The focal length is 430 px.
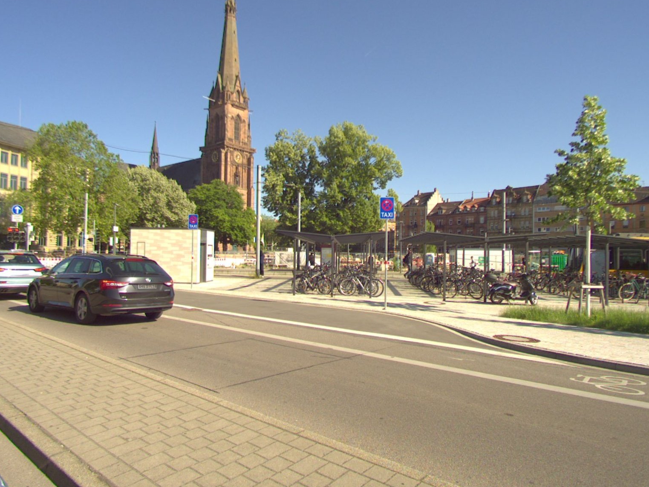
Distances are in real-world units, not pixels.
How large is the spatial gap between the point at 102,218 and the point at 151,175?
13.4 meters

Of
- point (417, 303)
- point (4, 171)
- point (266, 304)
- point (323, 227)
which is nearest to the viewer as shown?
point (266, 304)

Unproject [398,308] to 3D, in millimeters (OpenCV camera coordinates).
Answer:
(2269, 1960, 13312)

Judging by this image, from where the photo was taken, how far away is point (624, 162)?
11.0 m

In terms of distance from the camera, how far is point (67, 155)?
191 feet

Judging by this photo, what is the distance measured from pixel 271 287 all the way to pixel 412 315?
39.2ft

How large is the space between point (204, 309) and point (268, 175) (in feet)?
168

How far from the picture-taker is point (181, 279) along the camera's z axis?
71.3ft

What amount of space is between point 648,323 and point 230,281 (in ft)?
65.0

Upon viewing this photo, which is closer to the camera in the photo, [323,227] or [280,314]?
[280,314]

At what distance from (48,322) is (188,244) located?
12988 mm

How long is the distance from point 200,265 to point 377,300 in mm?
11165

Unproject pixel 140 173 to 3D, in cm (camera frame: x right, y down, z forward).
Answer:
(-3155, -1168, 7128)

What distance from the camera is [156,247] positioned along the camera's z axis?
21884mm

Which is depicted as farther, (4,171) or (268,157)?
(4,171)

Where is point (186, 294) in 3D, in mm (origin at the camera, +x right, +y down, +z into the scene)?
(-5489, 1977, 16614)

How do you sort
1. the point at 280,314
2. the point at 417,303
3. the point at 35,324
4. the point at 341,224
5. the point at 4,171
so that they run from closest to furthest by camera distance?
the point at 35,324 → the point at 280,314 → the point at 417,303 → the point at 341,224 → the point at 4,171

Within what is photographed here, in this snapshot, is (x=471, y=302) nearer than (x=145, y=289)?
No

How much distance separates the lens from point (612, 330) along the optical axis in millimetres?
9950

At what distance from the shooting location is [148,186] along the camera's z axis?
71.4 m

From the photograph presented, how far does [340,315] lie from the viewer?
442 inches

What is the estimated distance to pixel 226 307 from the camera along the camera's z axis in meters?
12.7

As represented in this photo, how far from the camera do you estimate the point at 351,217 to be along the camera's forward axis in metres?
59.9
